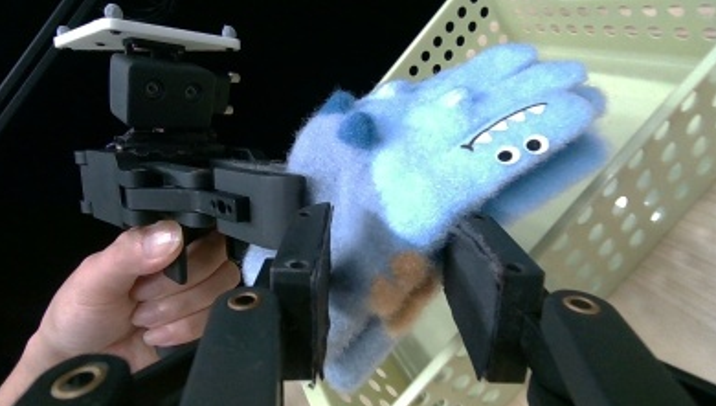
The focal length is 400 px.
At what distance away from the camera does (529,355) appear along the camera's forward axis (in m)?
0.071

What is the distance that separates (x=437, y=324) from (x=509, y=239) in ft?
0.653

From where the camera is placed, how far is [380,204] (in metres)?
0.118

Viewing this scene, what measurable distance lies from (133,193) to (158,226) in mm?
18

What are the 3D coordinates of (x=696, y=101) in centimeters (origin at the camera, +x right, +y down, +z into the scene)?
(13.6, -4.1, 16.3)

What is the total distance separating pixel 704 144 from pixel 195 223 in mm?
221

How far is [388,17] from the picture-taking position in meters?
0.869

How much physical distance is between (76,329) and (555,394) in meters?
0.205

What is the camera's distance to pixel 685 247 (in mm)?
197

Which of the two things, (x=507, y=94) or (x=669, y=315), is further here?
(x=669, y=315)

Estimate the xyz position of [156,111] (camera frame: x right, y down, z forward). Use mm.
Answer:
(-98, -45, 193)

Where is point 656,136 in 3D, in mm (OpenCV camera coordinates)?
(121, -27, 164)

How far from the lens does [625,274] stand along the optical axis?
0.666 feet

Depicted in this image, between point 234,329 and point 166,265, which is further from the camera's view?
point 166,265

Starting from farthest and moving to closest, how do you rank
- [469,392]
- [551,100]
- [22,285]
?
[22,285] > [469,392] > [551,100]

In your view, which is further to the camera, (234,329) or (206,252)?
(206,252)

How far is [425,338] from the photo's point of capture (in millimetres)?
268

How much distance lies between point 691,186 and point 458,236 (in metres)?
0.168

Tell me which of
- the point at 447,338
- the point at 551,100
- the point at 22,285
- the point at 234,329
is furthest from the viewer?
the point at 22,285

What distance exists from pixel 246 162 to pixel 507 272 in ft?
0.443

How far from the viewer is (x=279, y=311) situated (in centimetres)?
7.2

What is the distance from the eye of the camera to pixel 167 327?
0.657 feet

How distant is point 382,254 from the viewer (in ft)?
0.382
